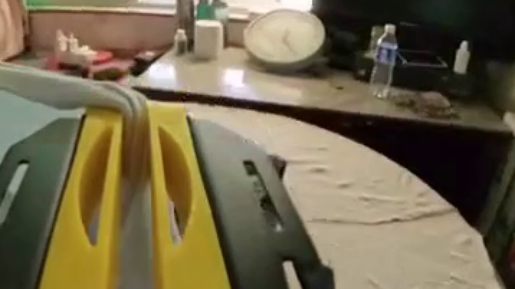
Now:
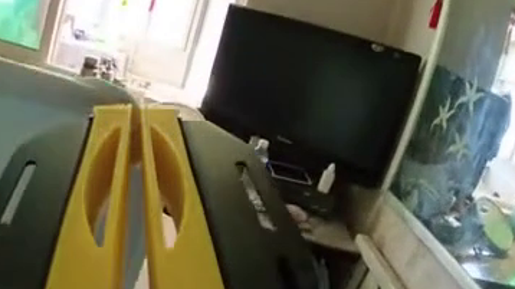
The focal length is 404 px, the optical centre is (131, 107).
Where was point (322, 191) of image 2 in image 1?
[460, 73]
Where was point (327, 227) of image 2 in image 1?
[471, 110]
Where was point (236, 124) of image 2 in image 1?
[351, 20]
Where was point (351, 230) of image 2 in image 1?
[497, 110]
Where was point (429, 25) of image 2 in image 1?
out of view
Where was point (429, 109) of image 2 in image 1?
out of view
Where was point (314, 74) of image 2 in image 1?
out of view
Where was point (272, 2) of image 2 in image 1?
out of view
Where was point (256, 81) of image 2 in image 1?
out of view
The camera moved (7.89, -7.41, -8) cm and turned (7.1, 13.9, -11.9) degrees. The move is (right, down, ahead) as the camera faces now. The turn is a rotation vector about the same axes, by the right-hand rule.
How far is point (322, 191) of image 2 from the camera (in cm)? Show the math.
Same point in image 1: (460, 73)
Lens distortion: too large to triangulate
Depth by eye ≈ 141.4 cm
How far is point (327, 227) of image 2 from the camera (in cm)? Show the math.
Same point in image 1: (471, 110)
Lens distortion: too large to triangulate
Depth by eye ≈ 132.8 cm
